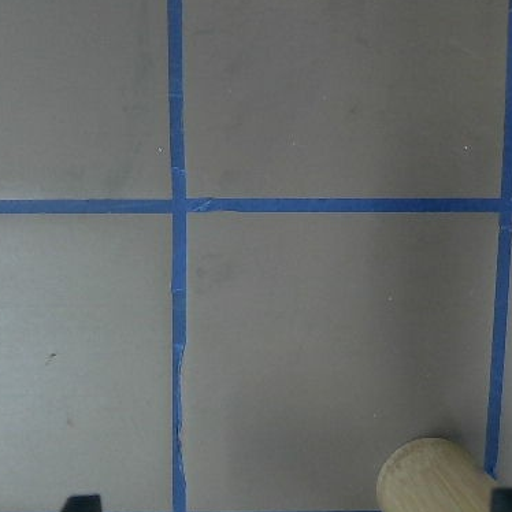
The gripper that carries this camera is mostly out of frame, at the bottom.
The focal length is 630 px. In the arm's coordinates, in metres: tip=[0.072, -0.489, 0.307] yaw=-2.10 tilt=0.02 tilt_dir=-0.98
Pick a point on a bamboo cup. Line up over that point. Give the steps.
Bamboo cup: at (431, 489)
Spot straight below the gripper: (258, 325)
Offset right in the image ≈ 0.110 m
Offset up in the image ≈ -0.101 m
Image right, in the arm's axes = (cos(yaw), sin(yaw)) = (cos(-2.10), sin(-2.10)) = (-0.505, -0.863)
Image up, in the arm's axes = (-sin(yaw), cos(yaw)) = (0.863, -0.505)
Move = offset right · image right + offset up · image up = 0.110 · (-0.505, -0.863) + (-0.101) · (0.863, -0.505) = (-0.143, -0.044) m
Goal = tip + move = (0.072, -0.489) + (-0.143, -0.044) = (-0.071, -0.533) m
Distance to move = √((-0.143)² + (-0.044)²) = 0.150 m
Lined up before moving (within 0.02 m)? 0.150 ≥ 0.02, so no
